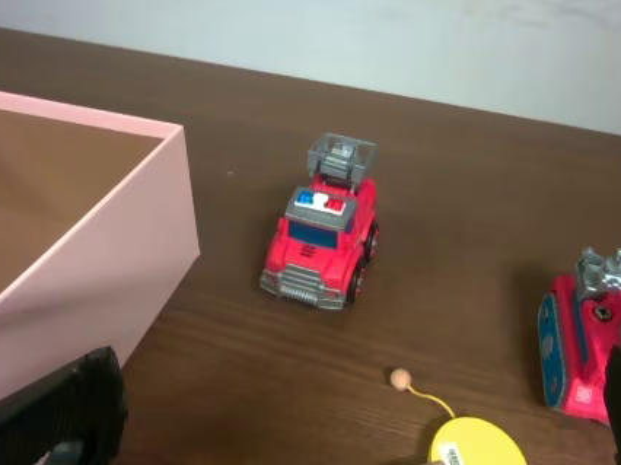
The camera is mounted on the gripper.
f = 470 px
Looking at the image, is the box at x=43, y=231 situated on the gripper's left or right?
Left
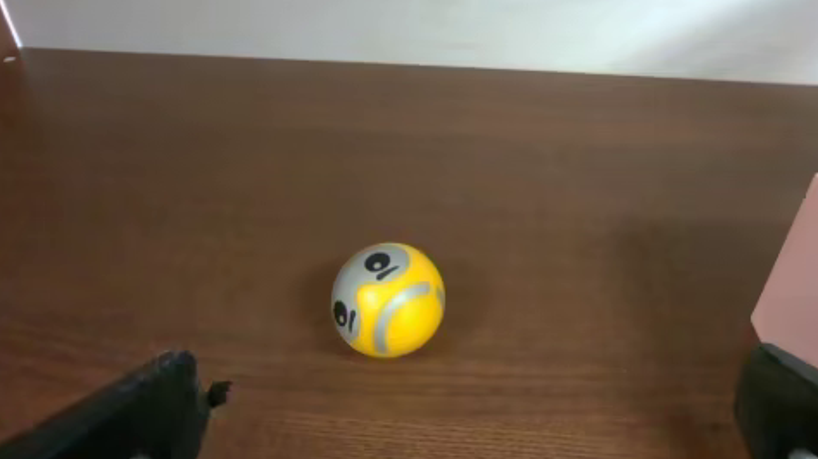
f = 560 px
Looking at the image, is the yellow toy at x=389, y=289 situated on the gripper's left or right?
Left
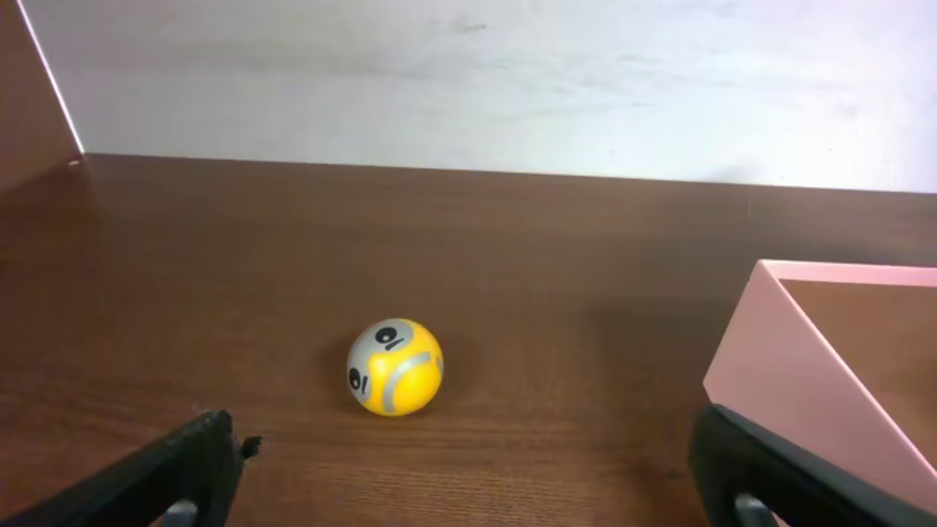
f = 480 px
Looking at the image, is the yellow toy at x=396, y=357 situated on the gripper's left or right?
Left
